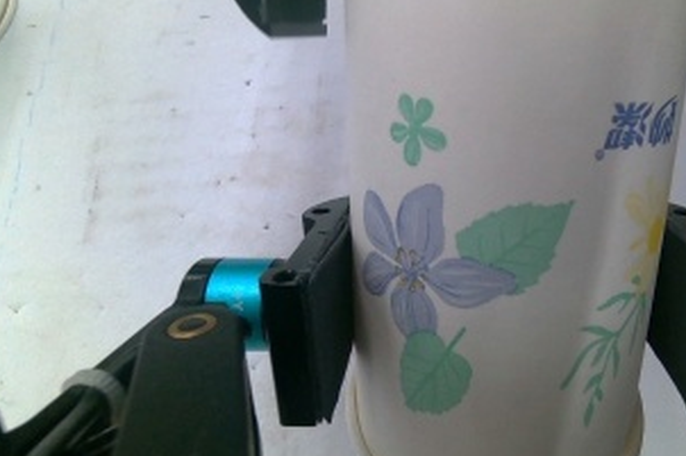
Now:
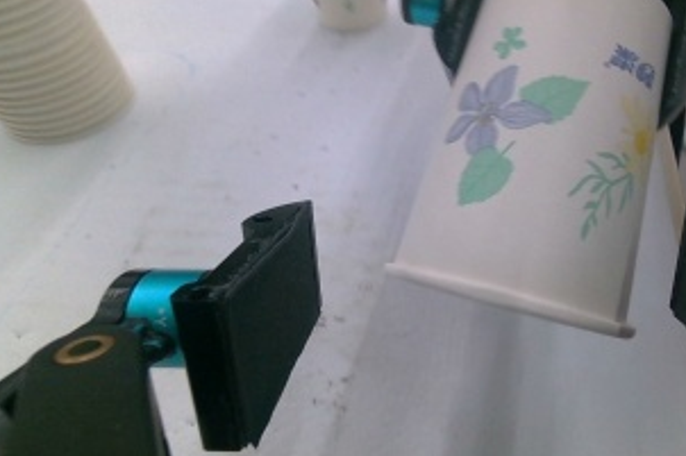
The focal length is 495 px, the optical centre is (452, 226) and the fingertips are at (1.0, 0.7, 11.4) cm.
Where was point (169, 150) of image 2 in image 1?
[87, 60]
